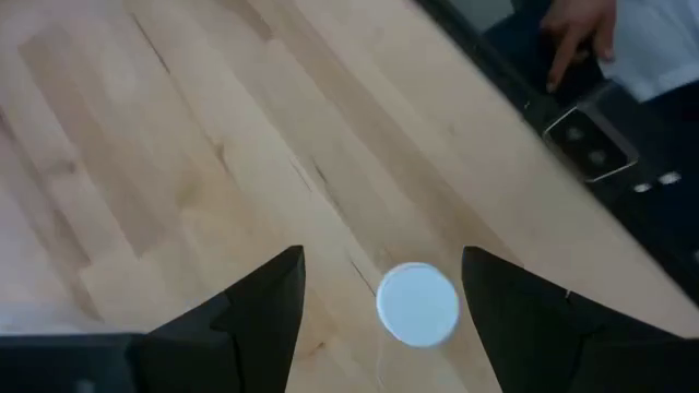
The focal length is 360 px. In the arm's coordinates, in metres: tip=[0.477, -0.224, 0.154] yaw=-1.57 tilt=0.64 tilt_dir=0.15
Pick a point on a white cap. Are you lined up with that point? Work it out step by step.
White cap: pixel (416, 296)
Where the gripper would land if lowered straight down: (389, 276)
Offset right in the image ≈ 0.012 m
Offset up in the image ≈ -0.009 m
Image right, in the arm's axes = (cos(yaw), sin(yaw)) = (cos(-1.57), sin(-1.57)) = (0.001, -1.000)
Image up, in the arm's axes = (-sin(yaw), cos(yaw)) = (1.000, 0.001)
Move = offset right × image right + offset up × image up = 0.012 × (0.001, -1.000) + (-0.009) × (1.000, 0.001) = (-0.009, -0.012) m
Target = tip + move = (0.477, -0.224) + (-0.009, -0.012) = (0.468, -0.236) m
Distance to move = √((-0.009)² + (-0.012)²) = 0.015 m
Lined up (within 0.02 m)? 0.015 < 0.02, so yes
